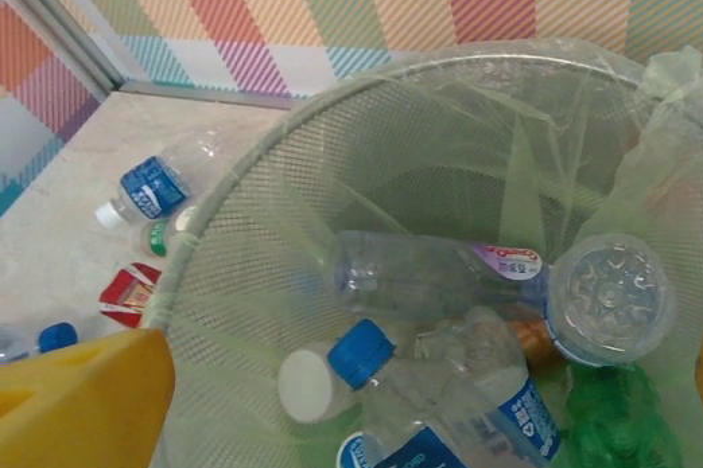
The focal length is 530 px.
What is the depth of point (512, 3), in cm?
52.6
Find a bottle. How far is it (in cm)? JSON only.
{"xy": [420, 279], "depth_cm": 32.6}
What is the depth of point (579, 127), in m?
0.287
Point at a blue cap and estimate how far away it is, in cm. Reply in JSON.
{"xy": [364, 350], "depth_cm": 26.4}
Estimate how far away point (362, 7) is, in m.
0.590
